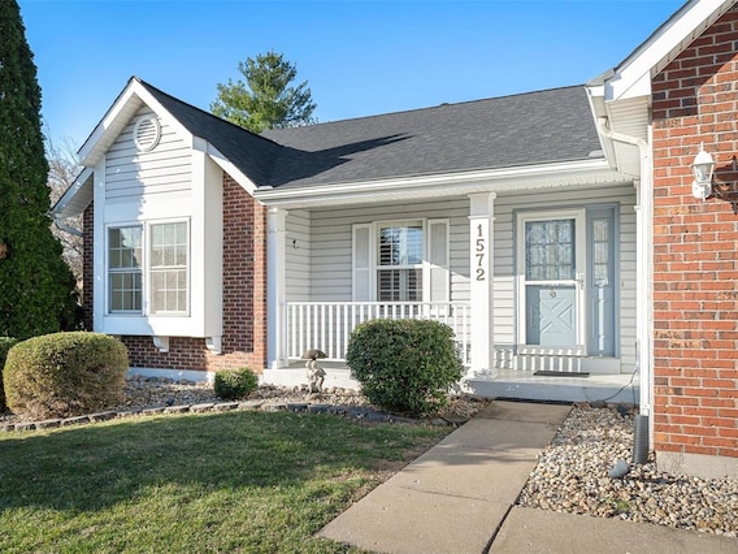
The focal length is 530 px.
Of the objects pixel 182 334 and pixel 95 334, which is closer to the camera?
pixel 95 334

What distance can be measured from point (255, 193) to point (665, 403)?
637 cm

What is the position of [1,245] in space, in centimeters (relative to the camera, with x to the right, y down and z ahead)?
(-582, -51, 868)

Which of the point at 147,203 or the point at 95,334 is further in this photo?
the point at 147,203

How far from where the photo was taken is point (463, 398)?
7.05 m

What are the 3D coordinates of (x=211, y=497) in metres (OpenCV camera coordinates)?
(-1.08, 1.51, 3.71)

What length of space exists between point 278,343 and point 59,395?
3.01 m

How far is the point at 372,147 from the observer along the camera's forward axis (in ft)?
31.3

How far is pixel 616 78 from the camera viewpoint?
4266 millimetres

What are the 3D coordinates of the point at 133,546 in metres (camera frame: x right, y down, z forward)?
(-1.33, 1.52, 3.07)

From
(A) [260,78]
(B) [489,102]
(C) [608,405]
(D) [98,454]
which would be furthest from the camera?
(A) [260,78]

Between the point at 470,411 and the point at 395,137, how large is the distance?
17.8ft

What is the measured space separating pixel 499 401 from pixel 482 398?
9.2 inches

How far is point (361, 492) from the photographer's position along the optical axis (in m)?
3.85

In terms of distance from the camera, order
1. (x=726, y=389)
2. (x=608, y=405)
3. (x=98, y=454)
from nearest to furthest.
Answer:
(x=726, y=389) → (x=98, y=454) → (x=608, y=405)

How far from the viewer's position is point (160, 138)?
910cm

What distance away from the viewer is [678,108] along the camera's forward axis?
13.5ft

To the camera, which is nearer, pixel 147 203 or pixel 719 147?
pixel 719 147

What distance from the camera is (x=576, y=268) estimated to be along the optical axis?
7.76 metres

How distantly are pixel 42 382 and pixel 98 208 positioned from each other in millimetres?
4207

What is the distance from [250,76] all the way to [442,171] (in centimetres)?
2573

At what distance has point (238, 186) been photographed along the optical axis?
888 centimetres

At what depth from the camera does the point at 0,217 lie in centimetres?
868
